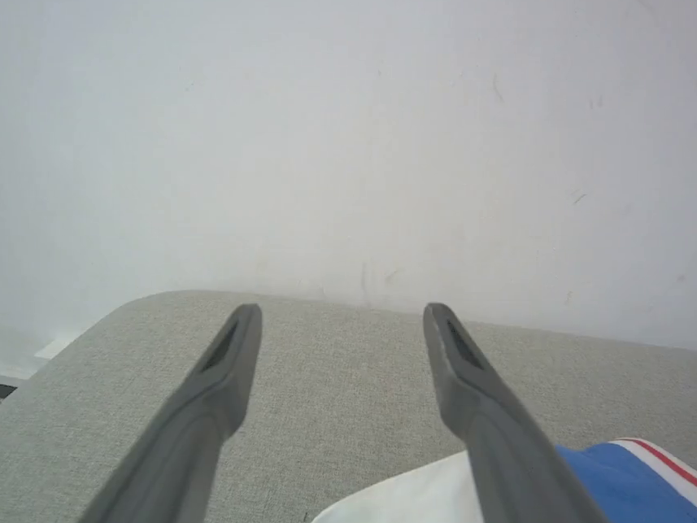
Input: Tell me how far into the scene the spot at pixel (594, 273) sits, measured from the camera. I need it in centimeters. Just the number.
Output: 49.4
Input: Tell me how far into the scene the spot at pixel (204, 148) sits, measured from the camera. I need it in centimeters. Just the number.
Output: 49.7
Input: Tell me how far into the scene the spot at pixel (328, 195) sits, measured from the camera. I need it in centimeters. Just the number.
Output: 50.1
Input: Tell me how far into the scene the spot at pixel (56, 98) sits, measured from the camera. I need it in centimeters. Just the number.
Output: 49.5
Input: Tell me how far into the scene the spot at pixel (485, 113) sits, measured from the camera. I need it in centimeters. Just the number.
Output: 43.1
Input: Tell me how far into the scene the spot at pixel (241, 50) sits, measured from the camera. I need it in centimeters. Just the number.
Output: 43.9
